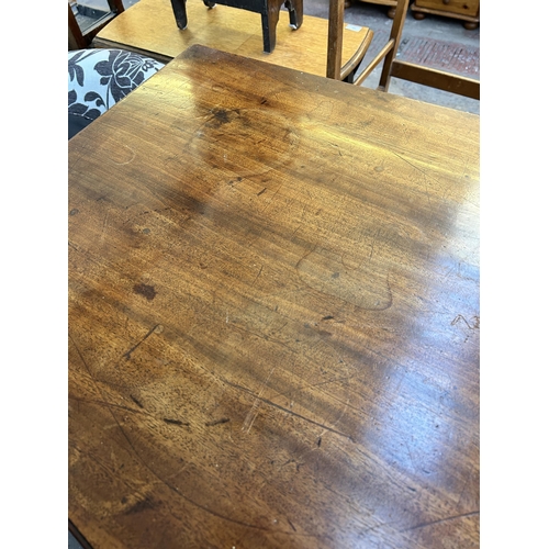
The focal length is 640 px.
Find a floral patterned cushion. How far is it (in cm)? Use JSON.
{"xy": [102, 81], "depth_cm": 176.8}
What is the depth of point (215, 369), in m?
1.038
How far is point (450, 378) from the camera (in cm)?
101.4
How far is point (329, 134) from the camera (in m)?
1.272
